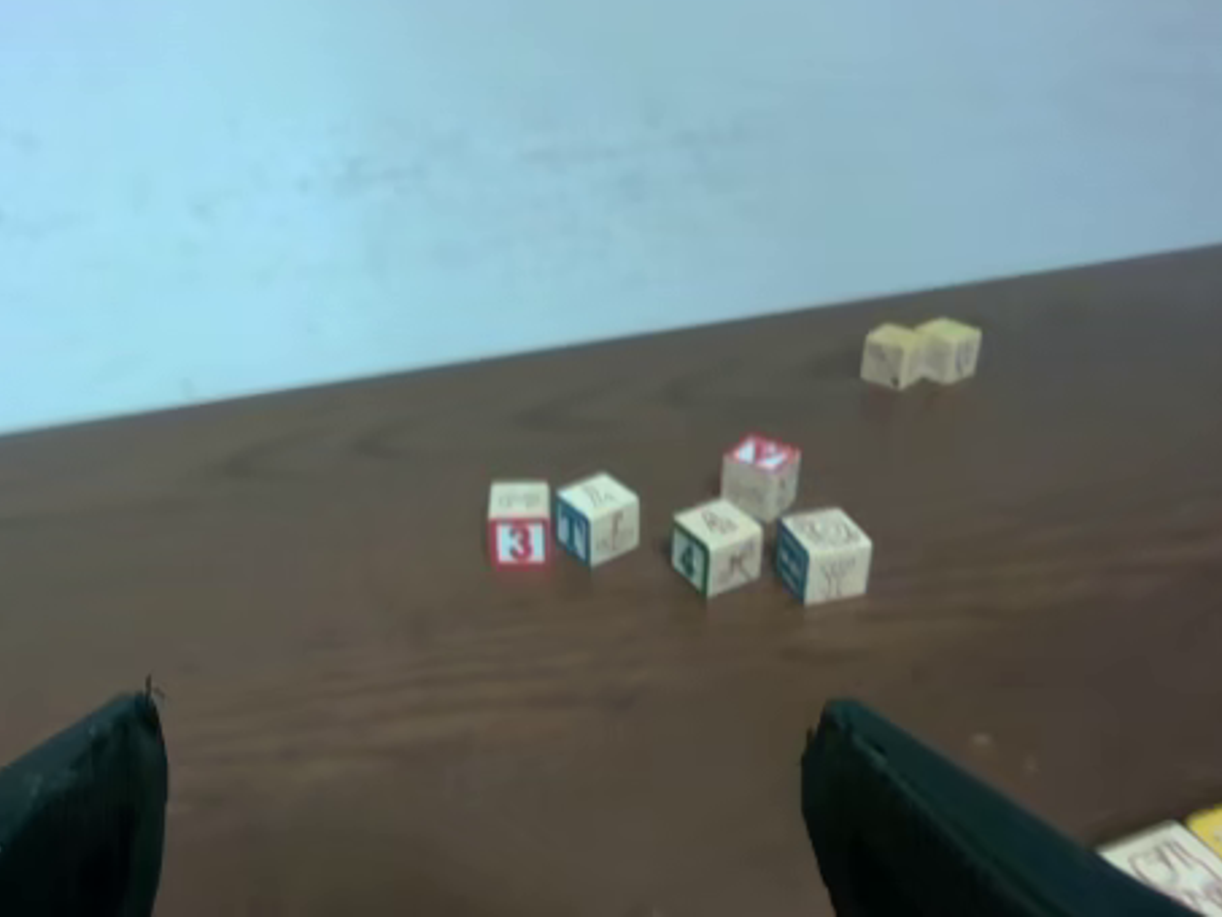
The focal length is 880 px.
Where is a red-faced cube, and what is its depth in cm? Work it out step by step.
Location: (519, 511)
Endpoints: (519, 481), (519, 567)
Size in pixels = 567 − 481 = 86 px
Real size ≈ 4.3 cm
Distance = focal length × real size ÷ size in pixels = 880 × 4.3 ÷ 86 = 44.0 cm
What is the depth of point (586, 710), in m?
0.353
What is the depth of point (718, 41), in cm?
59.4
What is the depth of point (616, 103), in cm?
59.8
